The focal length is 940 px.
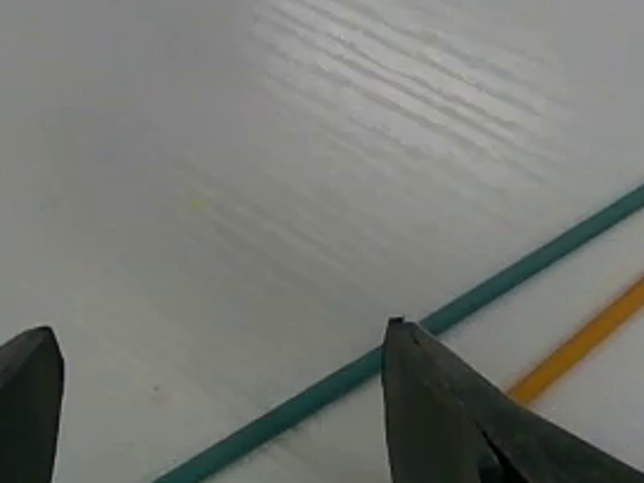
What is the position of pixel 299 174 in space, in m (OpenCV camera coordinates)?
(-0.006, -0.017, 0.236)

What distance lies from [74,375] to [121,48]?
89 millimetres

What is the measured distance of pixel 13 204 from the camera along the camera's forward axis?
255 millimetres

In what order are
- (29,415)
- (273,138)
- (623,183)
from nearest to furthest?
(29,415)
(623,183)
(273,138)

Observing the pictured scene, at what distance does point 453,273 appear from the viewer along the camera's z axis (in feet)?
0.74

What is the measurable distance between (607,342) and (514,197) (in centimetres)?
3.9

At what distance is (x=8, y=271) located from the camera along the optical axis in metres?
0.25

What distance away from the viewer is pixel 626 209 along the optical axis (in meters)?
0.22

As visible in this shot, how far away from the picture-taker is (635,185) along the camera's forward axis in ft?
0.71

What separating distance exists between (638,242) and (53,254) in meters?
0.15

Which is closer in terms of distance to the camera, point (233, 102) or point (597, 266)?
point (597, 266)

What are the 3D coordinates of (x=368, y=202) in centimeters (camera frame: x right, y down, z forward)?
(1.1, -1.0, 23.1)

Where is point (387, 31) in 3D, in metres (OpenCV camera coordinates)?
(0.016, -0.052, 0.233)

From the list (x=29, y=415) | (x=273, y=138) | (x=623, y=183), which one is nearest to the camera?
(x=29, y=415)

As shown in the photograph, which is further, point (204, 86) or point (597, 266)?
point (204, 86)

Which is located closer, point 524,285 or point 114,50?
point 524,285

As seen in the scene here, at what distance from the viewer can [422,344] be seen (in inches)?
5.22

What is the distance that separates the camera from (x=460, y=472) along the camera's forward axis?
3.75 inches

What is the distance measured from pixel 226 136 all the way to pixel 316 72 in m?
0.03

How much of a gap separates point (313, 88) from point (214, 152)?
0.100 ft

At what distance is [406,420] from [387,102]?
11.6cm

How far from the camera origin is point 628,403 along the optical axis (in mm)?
214

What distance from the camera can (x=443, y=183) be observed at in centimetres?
22.7
